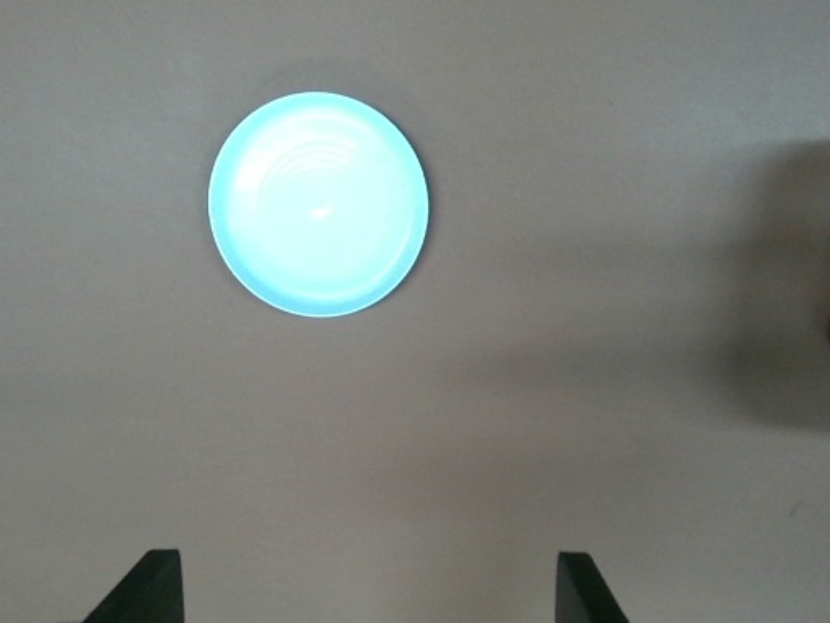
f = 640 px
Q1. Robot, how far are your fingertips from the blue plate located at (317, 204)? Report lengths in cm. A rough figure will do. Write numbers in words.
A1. forty-three centimetres

